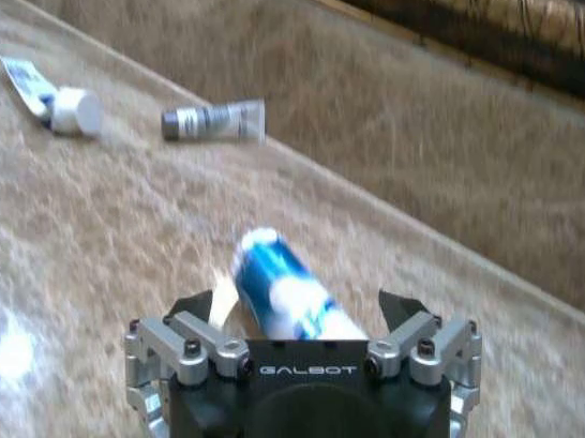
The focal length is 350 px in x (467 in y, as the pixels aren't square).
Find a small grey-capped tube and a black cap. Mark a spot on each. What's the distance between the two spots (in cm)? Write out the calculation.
Small grey-capped tube: at (238, 121), depth ~ 38.4 cm
Black cap: at (169, 119), depth ~ 34.9 cm
Gap across the image ~ 6.5 cm
Depth gap = 38.4 - 34.9 = 3.5 cm
Straight-line distance = sqrt(gap across the image**2 + depth gap**2) = sqrt(6.5**2 + 3.5**2) = 7.4 cm
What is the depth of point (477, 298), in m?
0.30
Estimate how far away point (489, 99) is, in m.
0.30
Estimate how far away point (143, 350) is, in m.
0.14
